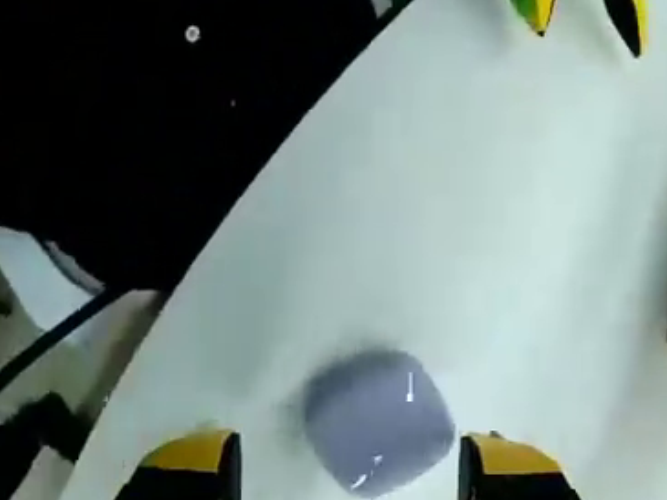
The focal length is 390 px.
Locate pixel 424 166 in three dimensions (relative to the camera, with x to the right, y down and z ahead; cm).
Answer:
(4.0, -3.7, 16.3)

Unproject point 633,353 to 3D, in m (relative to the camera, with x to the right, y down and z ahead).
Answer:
(0.157, 0.054, 0.153)

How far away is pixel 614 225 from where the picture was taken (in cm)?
16.5

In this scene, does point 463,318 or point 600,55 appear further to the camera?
point 600,55

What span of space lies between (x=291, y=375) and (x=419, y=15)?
0.193 metres

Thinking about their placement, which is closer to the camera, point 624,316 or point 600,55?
point 624,316

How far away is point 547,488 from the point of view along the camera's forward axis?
6.5cm

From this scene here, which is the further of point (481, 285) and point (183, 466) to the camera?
point (481, 285)

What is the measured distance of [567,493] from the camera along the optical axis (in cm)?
6.1

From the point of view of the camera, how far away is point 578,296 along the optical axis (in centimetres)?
15.6

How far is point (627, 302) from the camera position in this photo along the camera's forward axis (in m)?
0.158

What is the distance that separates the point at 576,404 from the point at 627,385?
3.8cm

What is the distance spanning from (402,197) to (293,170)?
47mm

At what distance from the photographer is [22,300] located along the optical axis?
0.862 ft

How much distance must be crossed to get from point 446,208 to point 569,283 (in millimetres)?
71

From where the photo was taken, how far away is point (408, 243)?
0.512 ft

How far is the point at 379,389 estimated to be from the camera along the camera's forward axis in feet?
0.443

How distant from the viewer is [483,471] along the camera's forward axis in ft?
0.257

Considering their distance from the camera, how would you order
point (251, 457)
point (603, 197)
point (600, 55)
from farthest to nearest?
point (600, 55), point (603, 197), point (251, 457)

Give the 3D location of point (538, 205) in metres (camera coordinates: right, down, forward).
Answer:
(0.096, -0.022, 0.163)

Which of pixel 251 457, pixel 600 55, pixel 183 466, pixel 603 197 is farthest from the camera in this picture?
pixel 600 55

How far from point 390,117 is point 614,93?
6.28 inches

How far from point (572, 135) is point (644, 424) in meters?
0.167
